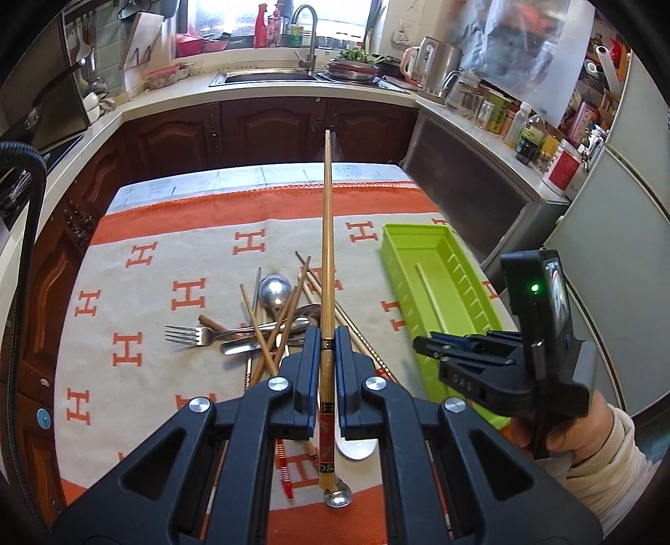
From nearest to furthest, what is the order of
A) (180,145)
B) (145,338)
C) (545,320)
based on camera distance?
1. (545,320)
2. (145,338)
3. (180,145)

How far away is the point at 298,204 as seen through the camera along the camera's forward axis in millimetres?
433

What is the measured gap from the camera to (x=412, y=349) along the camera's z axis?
0.939ft

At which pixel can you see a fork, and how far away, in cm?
(196, 334), 25.8 cm

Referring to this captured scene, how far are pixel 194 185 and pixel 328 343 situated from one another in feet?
1.530

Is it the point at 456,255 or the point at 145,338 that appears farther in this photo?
the point at 456,255

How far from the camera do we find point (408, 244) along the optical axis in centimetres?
38.9

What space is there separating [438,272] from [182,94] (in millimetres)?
892

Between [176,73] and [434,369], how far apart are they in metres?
1.306

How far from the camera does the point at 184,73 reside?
0.822m

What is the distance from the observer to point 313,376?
8.6cm

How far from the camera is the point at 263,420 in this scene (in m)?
0.061

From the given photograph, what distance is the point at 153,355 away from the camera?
23.1 cm

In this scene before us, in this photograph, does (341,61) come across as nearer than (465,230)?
No

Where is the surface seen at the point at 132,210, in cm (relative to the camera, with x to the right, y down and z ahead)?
(-36.5, -9.9, 37.4)

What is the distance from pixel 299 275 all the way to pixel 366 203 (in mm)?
215

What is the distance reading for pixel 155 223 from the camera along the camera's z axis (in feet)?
1.186

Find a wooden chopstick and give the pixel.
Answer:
(328, 260)

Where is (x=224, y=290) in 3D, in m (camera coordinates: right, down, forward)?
(-0.130, 0.034, 0.304)

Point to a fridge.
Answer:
(619, 260)
